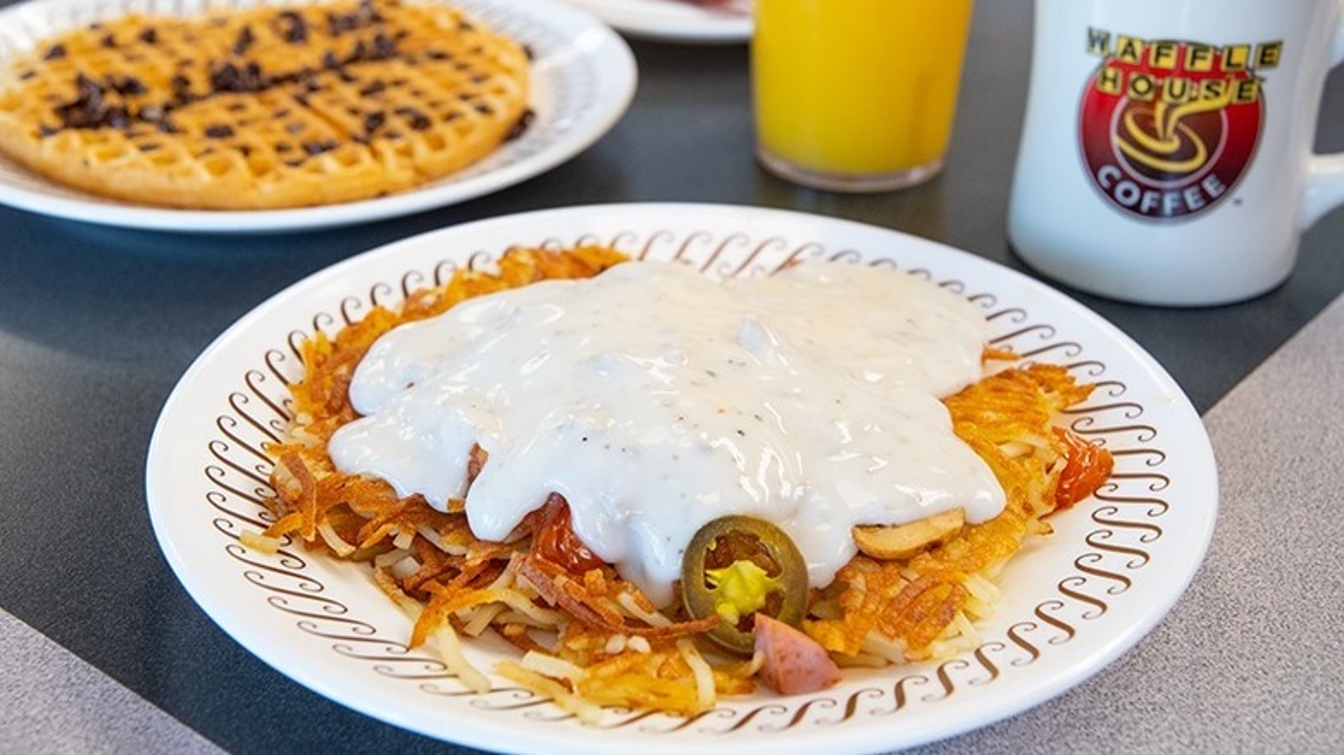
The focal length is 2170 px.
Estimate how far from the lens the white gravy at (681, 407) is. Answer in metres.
0.475 meters

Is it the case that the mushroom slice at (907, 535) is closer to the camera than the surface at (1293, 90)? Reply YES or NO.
YES

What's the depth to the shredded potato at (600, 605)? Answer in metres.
0.455 meters

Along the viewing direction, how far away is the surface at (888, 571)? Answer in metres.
0.466 meters

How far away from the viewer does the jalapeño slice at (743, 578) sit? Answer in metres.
0.452 meters

